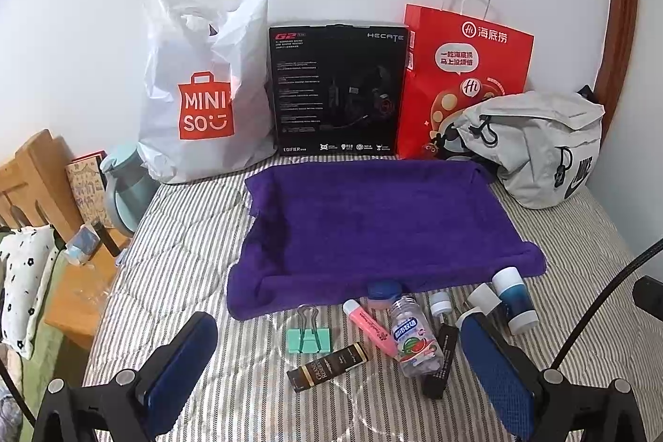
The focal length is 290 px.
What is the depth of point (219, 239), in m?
0.376
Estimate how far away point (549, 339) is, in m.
0.265
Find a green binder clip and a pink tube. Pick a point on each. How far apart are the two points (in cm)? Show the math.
Green binder clip: at (301, 339), depth: about 27.6 cm
Pink tube: at (380, 337), depth: about 27.4 cm
Offset in the image plane: about 7.9 cm
Depth offset = 27.6 - 27.4 = 0.2 cm
Straight-line distance = sqrt(offset in the image plane^2 + depth offset^2) = sqrt(7.9^2 + 0.2^2) = 7.9 cm
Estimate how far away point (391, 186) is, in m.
0.443
